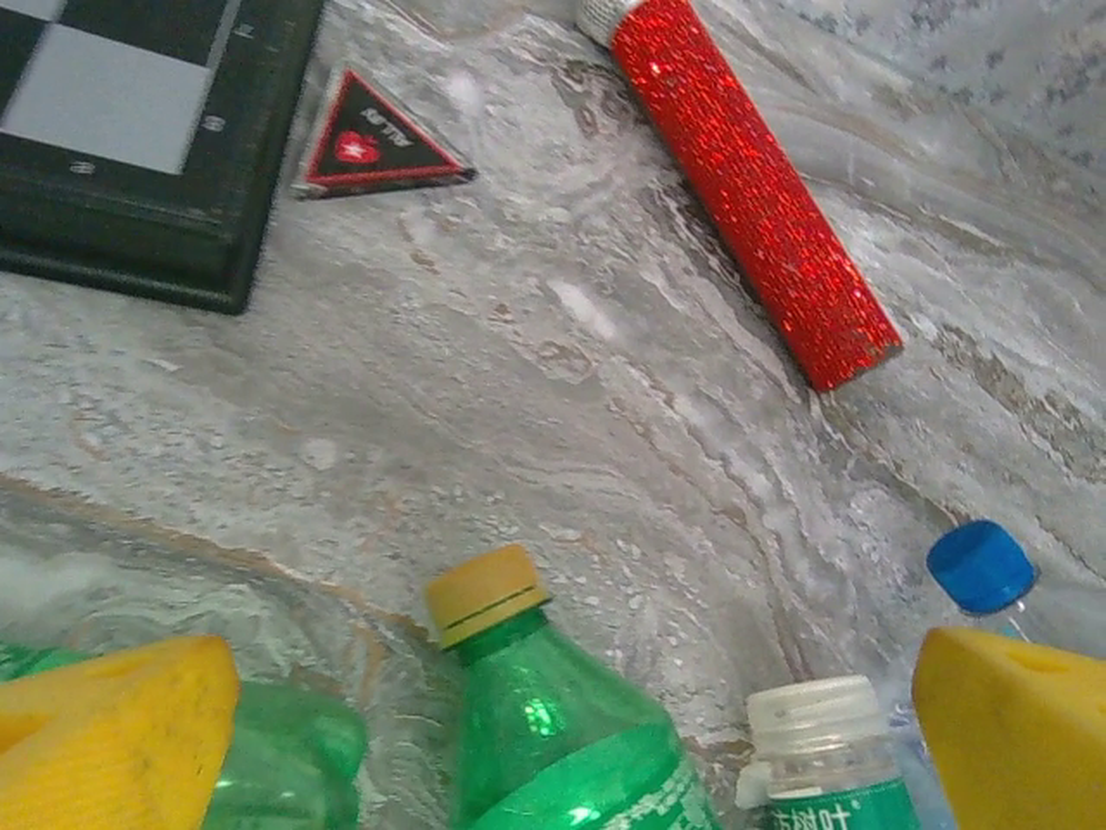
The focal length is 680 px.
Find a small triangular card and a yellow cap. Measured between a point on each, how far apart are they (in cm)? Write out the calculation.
Small triangular card: pixel (367, 147), depth ≈ 25.0 cm
Yellow cap: pixel (477, 595), depth ≈ 17.0 cm
Difference in the image plane ≈ 15.3 cm
Depth difference = 25.0 − 17.0 = 8.0 cm
Straight-line distance = √(difference in the image plane² + depth difference²) = √(15.3² + 8.0²) = 17.3 cm
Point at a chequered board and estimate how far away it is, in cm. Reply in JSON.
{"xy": [106, 78], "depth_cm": 18.6}
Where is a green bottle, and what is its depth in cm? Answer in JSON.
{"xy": [565, 744], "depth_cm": 15.3}
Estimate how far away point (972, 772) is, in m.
0.081
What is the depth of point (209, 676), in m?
0.087
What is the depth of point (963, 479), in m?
0.307
